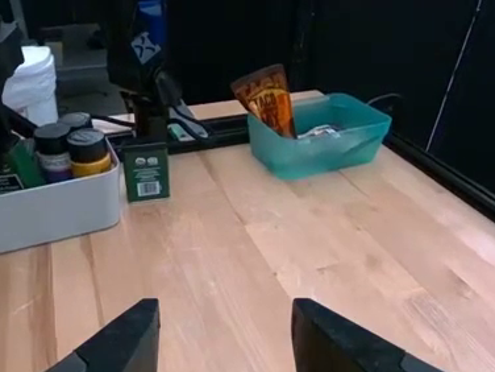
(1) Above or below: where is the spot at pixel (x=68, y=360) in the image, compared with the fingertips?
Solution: below
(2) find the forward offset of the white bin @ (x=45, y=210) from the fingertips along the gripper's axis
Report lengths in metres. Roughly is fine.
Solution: 0.38 m
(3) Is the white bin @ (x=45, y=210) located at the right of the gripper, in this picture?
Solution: no
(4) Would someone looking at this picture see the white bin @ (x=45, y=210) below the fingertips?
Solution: no
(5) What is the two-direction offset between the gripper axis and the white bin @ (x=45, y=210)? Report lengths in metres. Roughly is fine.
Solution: 0.17 m left, 0.09 m down
